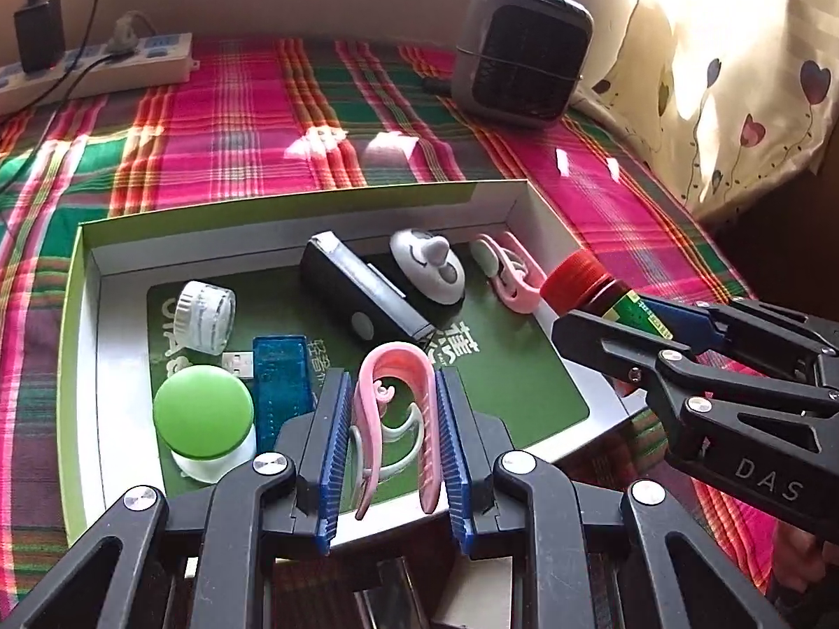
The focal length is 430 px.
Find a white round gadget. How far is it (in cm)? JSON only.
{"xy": [428, 266], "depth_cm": 19.8}
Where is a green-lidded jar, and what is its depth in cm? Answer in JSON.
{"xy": [204, 413], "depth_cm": 12.0}
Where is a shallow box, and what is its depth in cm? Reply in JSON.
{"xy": [82, 326], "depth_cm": 14.2}
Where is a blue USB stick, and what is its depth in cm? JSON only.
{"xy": [278, 375], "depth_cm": 15.2}
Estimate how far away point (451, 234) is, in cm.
24.8
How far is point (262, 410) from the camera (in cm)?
14.2
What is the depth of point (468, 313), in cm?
21.2
